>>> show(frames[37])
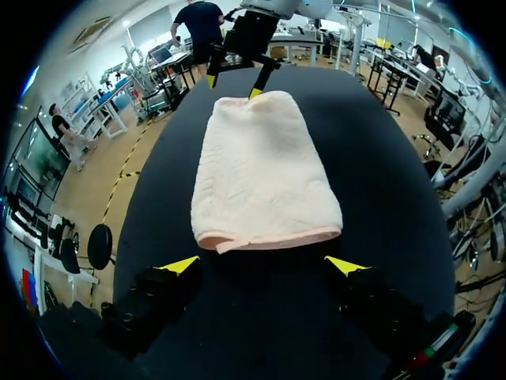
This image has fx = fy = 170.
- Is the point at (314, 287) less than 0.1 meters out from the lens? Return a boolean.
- false
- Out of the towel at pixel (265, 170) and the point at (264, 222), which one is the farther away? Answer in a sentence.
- Of the towel at pixel (265, 170) and the point at (264, 222), the more distant from the viewpoint is the towel at pixel (265, 170).
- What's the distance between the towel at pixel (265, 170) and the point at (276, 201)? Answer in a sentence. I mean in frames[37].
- A string stretched from the towel at pixel (265, 170) to the point at (276, 201) would measure 0.057 meters.
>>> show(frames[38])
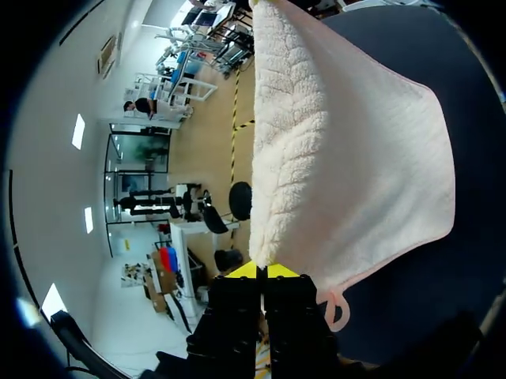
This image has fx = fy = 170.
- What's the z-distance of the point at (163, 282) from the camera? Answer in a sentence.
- From the viewpoint of this photo, the point at (163, 282) is 2.097 meters away.
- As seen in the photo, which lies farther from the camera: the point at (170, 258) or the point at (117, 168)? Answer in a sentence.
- In this photo, of the point at (170, 258) and the point at (117, 168), the more distant one is the point at (117, 168).
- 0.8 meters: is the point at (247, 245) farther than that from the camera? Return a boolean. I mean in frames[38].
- true
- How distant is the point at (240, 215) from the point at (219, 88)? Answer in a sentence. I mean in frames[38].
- As the crow flies, the point at (219, 88) to the point at (240, 215) is 2.157 meters.
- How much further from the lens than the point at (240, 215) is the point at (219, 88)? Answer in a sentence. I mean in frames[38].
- With the point at (240, 215) set to zero depth, the point at (219, 88) sits at 0.963 meters.
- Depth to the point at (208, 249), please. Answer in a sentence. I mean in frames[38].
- The point at (208, 249) appears at a camera distance of 2.457 meters.
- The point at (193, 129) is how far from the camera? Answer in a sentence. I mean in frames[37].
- The estimated depth of the point at (193, 129) from the camera is 0.362 meters.
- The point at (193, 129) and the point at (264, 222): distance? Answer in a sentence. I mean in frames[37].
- In the real scene, the point at (193, 129) and the point at (264, 222) are separated by 0.306 meters, point to point.
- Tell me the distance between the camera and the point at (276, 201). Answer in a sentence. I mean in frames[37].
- The point at (276, 201) appears at a camera distance of 0.203 meters.
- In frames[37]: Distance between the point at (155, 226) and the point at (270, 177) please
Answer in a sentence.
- The 3D distance between the point at (155, 226) and the point at (270, 177) comes to 0.206 meters.
